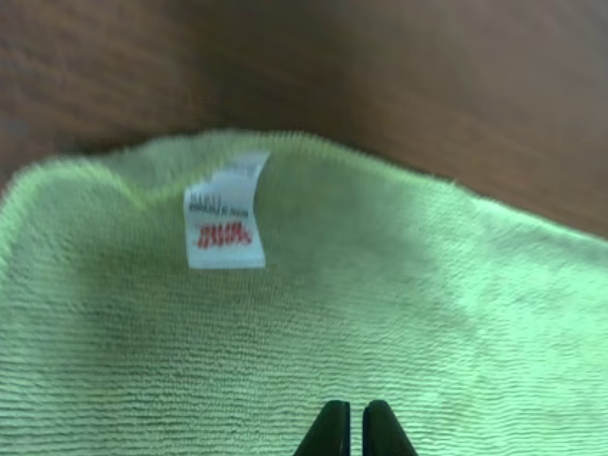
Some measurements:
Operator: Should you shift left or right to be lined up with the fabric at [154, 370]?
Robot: Left
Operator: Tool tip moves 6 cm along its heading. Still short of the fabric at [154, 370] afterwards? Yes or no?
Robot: No
